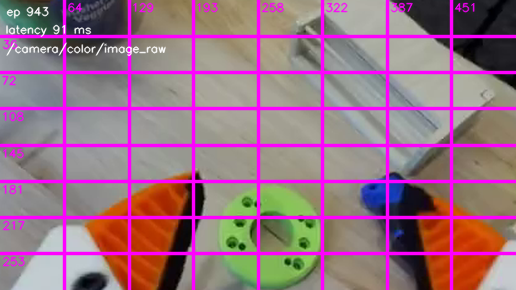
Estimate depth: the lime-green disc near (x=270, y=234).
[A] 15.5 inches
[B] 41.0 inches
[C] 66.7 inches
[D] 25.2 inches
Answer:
A
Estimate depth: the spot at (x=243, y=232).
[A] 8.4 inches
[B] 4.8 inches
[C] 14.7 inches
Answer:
C
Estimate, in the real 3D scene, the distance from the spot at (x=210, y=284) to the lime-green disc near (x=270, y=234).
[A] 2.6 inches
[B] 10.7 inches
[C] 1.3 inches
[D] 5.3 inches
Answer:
A
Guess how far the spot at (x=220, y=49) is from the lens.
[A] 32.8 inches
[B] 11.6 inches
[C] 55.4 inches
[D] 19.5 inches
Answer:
D
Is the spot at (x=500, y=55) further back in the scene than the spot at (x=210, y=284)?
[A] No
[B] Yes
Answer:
B
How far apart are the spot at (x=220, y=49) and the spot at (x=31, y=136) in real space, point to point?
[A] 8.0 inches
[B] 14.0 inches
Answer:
A
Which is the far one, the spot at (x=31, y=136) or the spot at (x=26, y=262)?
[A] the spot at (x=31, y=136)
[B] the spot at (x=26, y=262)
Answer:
A
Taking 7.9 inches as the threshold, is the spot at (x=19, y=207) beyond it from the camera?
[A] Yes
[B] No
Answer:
A
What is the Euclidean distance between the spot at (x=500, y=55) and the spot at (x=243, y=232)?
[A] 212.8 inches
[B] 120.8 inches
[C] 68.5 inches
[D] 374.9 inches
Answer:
C
